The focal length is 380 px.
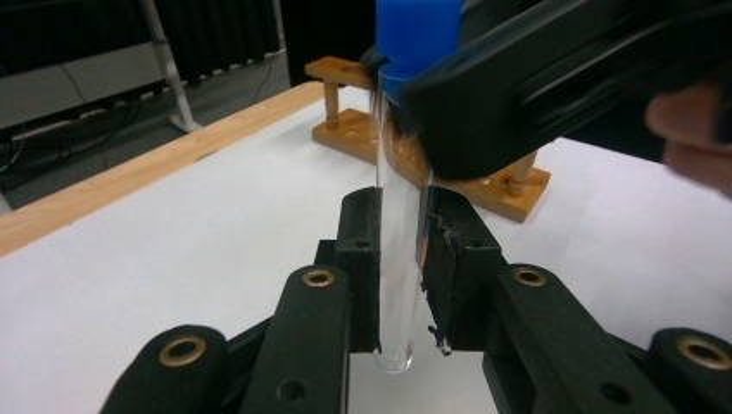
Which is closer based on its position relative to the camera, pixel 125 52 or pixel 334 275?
pixel 334 275

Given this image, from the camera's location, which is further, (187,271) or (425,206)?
(187,271)

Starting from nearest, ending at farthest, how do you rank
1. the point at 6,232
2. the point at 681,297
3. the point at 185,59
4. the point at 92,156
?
the point at 681,297
the point at 6,232
the point at 92,156
the point at 185,59

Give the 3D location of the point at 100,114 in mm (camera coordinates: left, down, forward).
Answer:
(1326, -467, 1859)

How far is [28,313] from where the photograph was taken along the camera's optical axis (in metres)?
0.251

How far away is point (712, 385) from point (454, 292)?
0.130 feet

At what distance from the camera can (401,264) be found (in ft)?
0.279

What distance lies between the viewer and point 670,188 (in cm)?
35.3

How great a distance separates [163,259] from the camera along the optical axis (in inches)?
11.33

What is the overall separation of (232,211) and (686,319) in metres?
0.347

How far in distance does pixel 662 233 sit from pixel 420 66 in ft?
1.119

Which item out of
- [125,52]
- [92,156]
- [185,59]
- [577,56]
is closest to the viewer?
[577,56]

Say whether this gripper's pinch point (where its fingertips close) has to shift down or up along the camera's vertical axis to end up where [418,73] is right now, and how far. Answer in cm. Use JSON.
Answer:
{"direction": "up", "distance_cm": 3.0}

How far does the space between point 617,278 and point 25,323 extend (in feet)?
1.340

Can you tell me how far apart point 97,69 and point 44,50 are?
286 millimetres

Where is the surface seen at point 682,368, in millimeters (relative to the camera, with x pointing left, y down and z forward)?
(-45, 23, 53)

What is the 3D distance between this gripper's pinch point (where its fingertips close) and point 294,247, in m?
0.196

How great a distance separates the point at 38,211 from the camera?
0.365 m

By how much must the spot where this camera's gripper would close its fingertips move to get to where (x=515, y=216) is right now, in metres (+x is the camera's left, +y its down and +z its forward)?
(-0.117, 0.000, 0.203)

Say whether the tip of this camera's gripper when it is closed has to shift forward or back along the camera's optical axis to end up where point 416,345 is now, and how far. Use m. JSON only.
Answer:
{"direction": "forward", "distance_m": 0.117}

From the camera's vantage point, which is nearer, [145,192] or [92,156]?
[145,192]

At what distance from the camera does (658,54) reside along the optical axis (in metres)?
0.066

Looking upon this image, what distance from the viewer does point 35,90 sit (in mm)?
1294

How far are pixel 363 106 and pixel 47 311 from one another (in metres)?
0.380

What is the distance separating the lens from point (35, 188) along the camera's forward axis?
4.593ft

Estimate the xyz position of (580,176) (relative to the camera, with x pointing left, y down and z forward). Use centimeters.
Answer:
(-21.2, -3.1, 36.8)

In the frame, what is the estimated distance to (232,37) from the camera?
2226 millimetres
